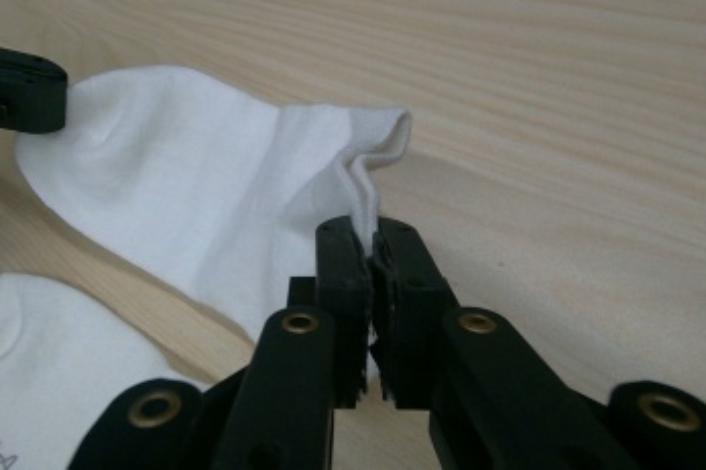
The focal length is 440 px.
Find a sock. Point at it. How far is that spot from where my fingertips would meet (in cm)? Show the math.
Where the fingertips would meet: at (357, 251), depth ≈ 11.2 cm
Sock: at (198, 178), depth ≈ 17.8 cm
Ahead = object depth - fingertip depth = 17.8 - 11.2 = 6.6 cm
Right of the fingertips ≈ -5.9 cm
Down from the fingertips ≈ -2.6 cm
Distance = √(ahead² + right² + down²) = √(6.6² + (-5.9)² + (-2.6)²) = 9.2 cm
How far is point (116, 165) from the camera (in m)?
0.18
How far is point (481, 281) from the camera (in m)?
0.14
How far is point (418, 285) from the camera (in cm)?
7.6
